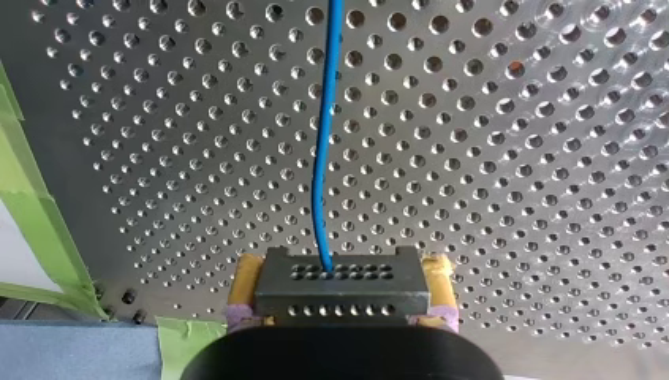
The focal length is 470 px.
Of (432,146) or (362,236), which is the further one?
(362,236)

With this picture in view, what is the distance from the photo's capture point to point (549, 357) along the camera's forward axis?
382 millimetres

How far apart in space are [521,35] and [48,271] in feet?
1.324

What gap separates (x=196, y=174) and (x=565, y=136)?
221mm

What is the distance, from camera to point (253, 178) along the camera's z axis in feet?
1.003

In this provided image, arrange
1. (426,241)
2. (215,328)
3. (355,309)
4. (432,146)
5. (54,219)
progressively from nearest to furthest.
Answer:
(355,309) → (432,146) → (426,241) → (54,219) → (215,328)

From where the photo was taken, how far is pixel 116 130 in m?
0.298

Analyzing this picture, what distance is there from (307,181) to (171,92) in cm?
9.5

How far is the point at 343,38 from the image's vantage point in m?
0.240

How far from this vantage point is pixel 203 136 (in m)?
0.291

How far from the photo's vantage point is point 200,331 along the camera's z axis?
43.1 centimetres

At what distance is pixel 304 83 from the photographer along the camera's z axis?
259 mm

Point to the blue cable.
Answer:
(320, 159)

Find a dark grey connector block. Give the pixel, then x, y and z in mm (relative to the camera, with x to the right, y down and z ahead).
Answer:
[340, 296], at (1, 23, 103)

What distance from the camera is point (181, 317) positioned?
422 mm

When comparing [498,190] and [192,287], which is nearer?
[498,190]

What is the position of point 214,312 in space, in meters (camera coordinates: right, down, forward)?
(-0.103, 0.106, 0.408)

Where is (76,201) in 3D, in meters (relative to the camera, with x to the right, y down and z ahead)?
(-0.186, 0.009, 0.345)

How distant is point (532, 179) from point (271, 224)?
0.169 metres
